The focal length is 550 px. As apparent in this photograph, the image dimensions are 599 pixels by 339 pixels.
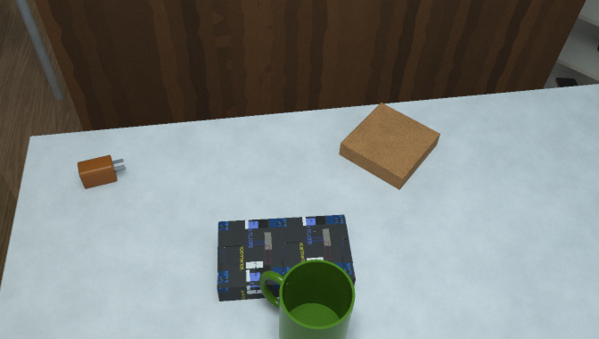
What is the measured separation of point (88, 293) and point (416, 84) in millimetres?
922

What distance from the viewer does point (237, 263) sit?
0.722 meters

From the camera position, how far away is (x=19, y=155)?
5.624 ft

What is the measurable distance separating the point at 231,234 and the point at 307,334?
0.656ft

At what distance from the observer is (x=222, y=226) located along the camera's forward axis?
0.758 metres

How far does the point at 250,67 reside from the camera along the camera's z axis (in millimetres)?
1230

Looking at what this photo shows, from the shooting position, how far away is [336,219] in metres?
0.770

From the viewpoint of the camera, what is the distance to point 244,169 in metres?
0.869

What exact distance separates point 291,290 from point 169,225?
22.7 centimetres

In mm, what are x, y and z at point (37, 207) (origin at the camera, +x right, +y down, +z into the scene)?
(-376, 54, 811)

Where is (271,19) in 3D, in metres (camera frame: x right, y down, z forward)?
(-0.058, -0.312, 1.141)

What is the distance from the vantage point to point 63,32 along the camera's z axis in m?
1.088

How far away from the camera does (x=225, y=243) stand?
0.741 m

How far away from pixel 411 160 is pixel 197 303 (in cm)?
38.2

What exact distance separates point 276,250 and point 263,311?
0.080 metres

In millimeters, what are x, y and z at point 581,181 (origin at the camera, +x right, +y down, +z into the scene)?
(457, 20, 876)

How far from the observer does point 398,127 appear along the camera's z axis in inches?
35.38
